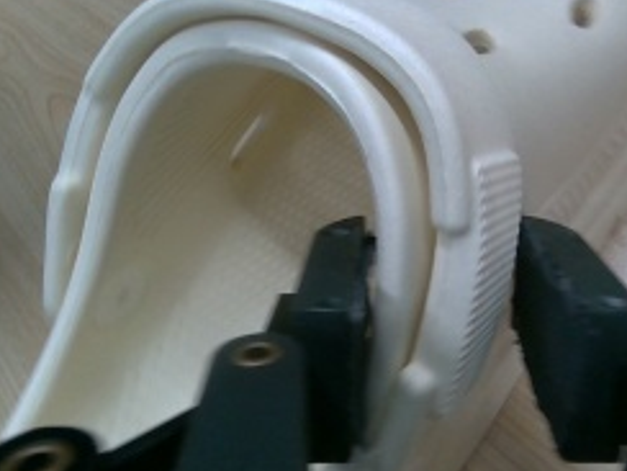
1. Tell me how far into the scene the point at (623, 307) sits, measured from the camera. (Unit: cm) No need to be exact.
6 centimeters.
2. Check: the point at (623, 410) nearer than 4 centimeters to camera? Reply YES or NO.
NO.
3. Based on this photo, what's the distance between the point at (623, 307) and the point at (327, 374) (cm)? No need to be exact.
4 centimeters.
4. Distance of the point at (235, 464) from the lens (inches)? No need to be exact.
2 inches.
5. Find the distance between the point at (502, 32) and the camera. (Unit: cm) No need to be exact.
11 centimeters.
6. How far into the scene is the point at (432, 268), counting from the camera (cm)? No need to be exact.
8 centimeters.
